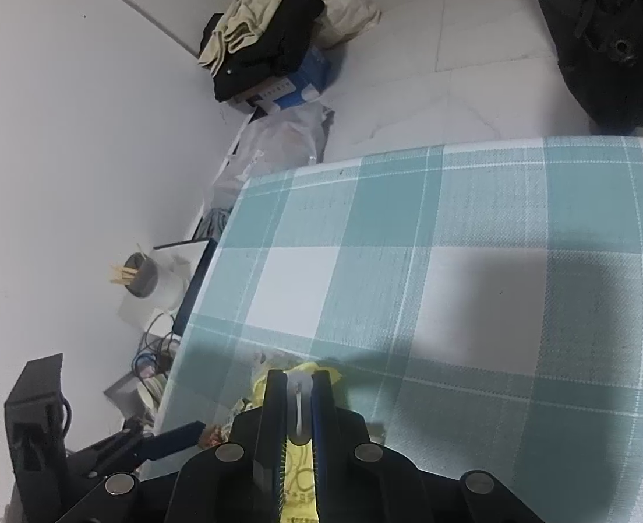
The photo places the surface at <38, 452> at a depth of 11.1 centimetres.
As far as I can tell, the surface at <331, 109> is 113.2 centimetres from the camera.
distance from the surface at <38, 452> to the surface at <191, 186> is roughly 112.3 centimetres
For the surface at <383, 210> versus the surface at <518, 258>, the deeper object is the surface at <383, 210>.
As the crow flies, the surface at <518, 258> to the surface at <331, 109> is 108.1 centimetres.
